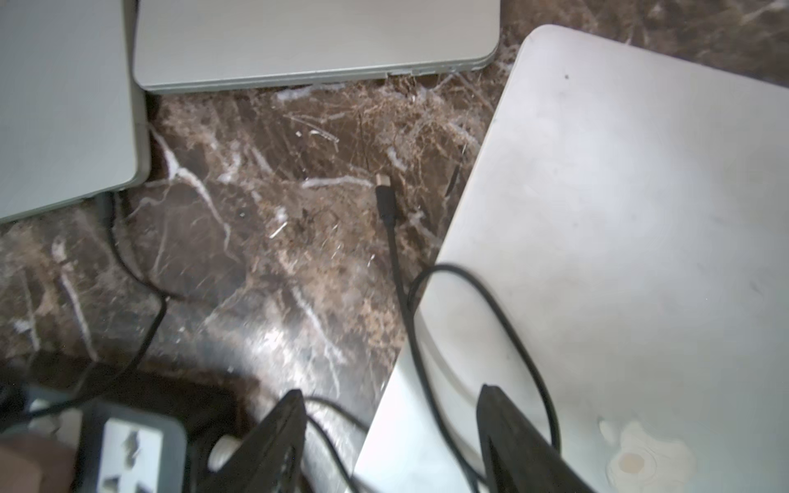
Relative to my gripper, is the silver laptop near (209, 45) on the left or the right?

left

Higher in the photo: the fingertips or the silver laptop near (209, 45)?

the silver laptop near (209, 45)

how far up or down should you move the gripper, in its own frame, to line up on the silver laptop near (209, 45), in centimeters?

11.3 up

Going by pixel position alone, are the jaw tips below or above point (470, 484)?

above

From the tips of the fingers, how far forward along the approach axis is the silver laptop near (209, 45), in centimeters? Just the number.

12.6

